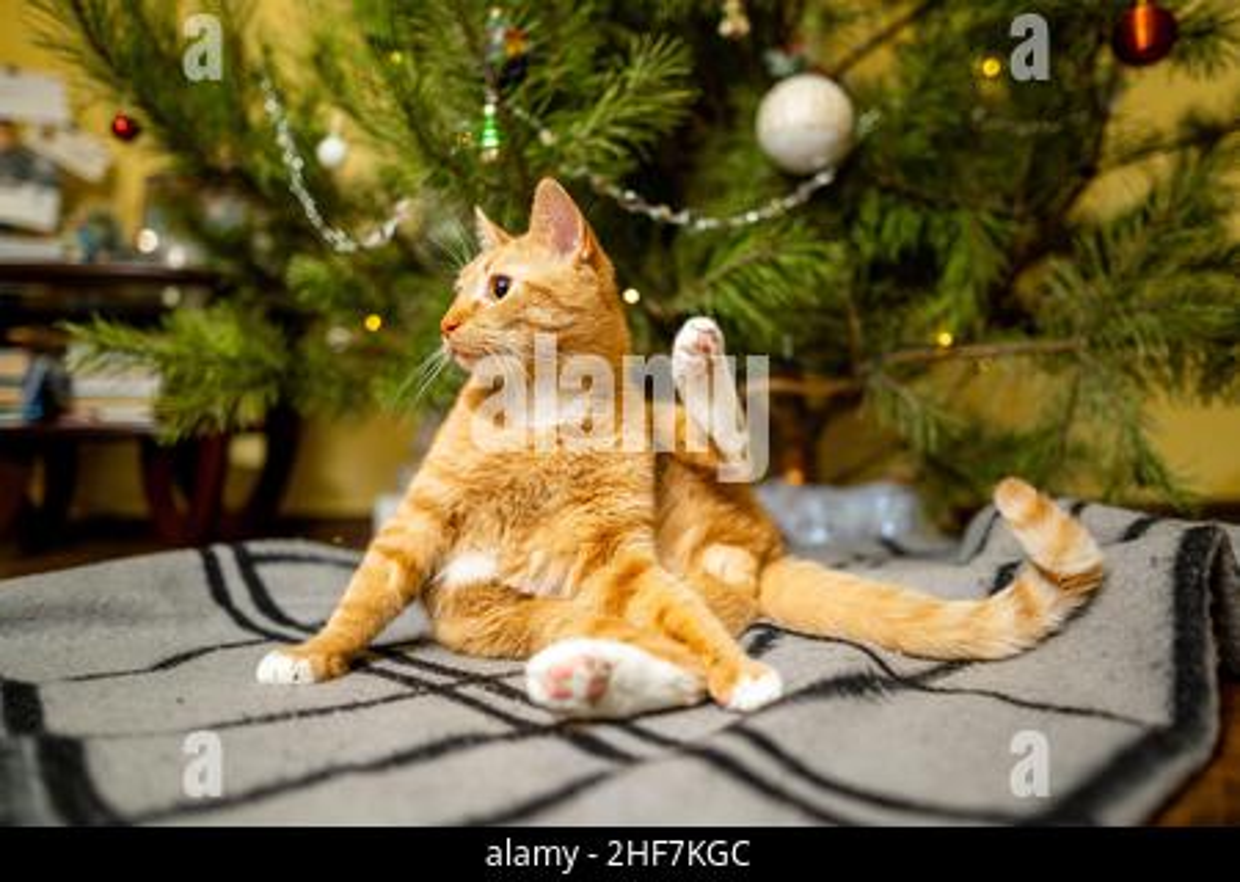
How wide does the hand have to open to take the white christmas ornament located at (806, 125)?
From the image, the width of the white christmas ornament located at (806, 125) is estimated at 0.091 m.
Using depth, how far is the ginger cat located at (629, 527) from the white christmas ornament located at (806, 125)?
The real-world distance between the ginger cat located at (629, 527) and the white christmas ornament located at (806, 125) is approximately 0.439 m.
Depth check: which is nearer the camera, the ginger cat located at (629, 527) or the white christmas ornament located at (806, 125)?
Out of the ginger cat located at (629, 527) and the white christmas ornament located at (806, 125), closest to the camera is the ginger cat.
